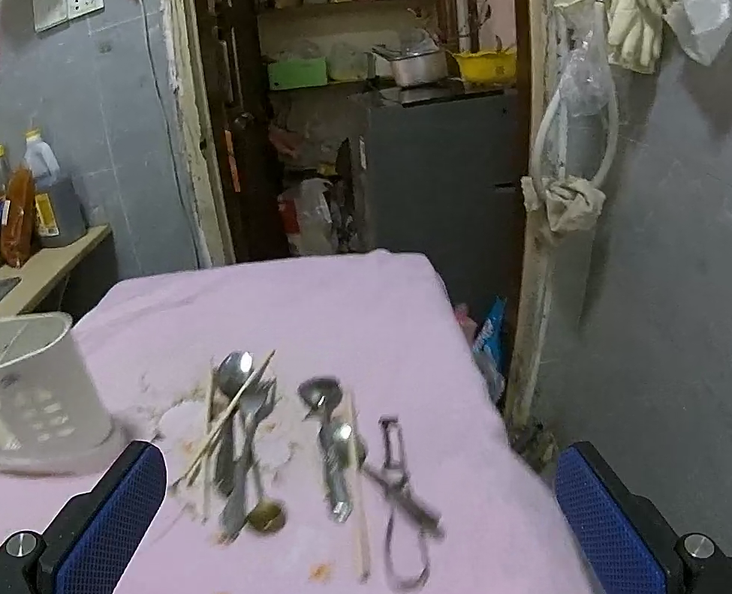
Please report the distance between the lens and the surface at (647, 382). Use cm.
I'd say 75 cm.
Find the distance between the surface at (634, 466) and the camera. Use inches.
Around 31 in.
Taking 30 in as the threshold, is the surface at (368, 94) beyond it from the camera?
Yes.
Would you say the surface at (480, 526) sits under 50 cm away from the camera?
Yes.
